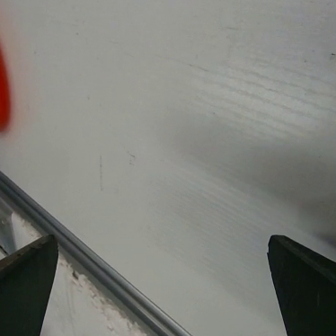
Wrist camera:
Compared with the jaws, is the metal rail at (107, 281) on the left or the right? Left
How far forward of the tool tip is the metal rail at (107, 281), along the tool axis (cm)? Roughly 7.0 centimeters
